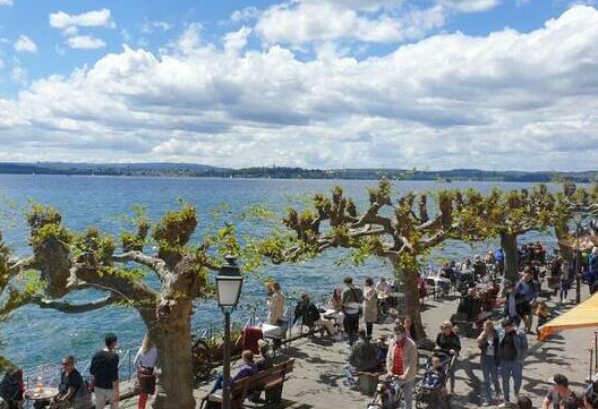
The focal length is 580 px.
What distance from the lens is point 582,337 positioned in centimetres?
1824

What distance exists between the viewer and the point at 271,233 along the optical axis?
16345 millimetres

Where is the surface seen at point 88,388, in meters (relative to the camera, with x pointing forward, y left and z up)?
(12.29, 4.40, -3.84)

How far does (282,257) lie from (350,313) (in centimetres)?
319

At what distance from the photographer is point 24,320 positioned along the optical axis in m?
27.3

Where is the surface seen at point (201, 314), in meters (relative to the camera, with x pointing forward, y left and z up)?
(30.43, 5.09, -5.71)

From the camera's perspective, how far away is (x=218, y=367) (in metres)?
15.1

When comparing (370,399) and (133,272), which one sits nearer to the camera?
(133,272)

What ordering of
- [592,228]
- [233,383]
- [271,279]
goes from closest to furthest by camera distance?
[233,383]
[271,279]
[592,228]

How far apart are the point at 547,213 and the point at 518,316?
12.3 m

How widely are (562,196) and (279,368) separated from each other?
104 feet

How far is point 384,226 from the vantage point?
18.5 meters

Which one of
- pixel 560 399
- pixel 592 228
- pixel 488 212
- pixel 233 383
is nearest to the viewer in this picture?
pixel 560 399

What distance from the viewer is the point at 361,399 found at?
43.2 ft

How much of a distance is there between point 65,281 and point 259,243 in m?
5.03

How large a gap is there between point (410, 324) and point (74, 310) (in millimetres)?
8902

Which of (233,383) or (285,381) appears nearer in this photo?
(233,383)

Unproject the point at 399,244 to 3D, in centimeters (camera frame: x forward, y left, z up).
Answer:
(1795, -308, -122)

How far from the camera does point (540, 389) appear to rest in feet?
43.7

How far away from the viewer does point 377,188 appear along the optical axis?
66.6 feet

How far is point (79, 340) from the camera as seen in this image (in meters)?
26.5

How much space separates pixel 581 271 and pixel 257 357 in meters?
19.9

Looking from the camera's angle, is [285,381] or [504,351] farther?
[285,381]
